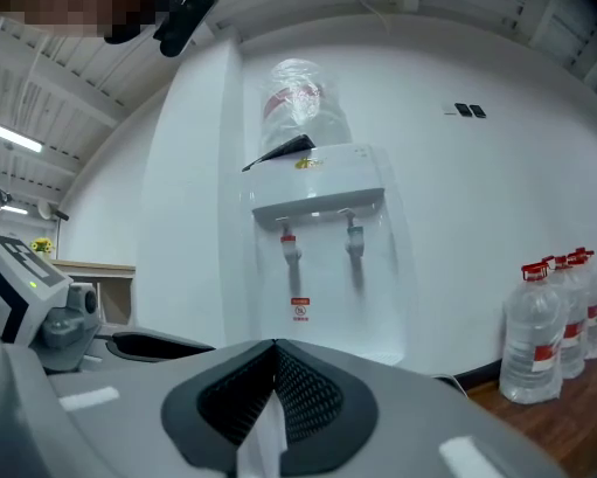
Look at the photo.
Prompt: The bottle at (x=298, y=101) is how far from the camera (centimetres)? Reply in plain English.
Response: Seen from the camera, the bottle at (x=298, y=101) lies at a depth of 39.5 centimetres.

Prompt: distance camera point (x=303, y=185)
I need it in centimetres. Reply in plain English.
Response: Point (x=303, y=185) appears at a camera distance of 31.0 centimetres.

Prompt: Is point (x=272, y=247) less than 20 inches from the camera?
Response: yes

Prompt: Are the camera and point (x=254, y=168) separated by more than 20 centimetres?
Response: yes

